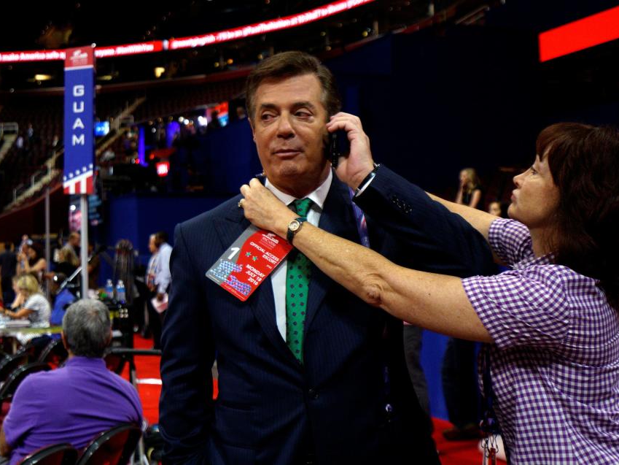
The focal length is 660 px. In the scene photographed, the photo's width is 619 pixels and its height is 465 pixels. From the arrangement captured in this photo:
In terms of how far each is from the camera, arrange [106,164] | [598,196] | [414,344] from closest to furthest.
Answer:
1. [598,196]
2. [414,344]
3. [106,164]

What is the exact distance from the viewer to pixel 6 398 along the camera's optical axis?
12.9 feet

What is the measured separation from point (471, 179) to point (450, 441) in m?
2.90

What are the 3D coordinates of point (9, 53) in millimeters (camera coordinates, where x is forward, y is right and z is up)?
(23070, -10732, 6387)

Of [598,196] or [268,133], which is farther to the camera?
[268,133]

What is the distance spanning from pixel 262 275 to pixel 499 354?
1.55 ft

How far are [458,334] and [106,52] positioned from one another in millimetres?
23164

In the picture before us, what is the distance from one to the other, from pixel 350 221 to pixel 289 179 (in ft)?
0.53

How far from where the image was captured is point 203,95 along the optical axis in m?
21.9

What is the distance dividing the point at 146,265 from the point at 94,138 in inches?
290

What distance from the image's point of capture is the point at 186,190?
13.3 meters

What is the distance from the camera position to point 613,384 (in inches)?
48.3

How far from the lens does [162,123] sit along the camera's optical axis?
1590 cm

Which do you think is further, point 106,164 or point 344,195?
point 106,164

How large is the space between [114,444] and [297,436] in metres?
1.24

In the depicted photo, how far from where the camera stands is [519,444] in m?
1.23

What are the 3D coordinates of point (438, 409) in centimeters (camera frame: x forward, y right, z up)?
(518, 99, -136)

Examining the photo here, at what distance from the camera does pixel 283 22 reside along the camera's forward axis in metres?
18.7

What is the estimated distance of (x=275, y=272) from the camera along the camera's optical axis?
1.35 m

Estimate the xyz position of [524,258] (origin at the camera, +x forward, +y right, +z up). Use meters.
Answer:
(1.51, 0.48, -0.06)

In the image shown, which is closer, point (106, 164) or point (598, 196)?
point (598, 196)

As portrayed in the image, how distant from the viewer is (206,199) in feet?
38.8

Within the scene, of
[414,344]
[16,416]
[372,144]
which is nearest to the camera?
[16,416]
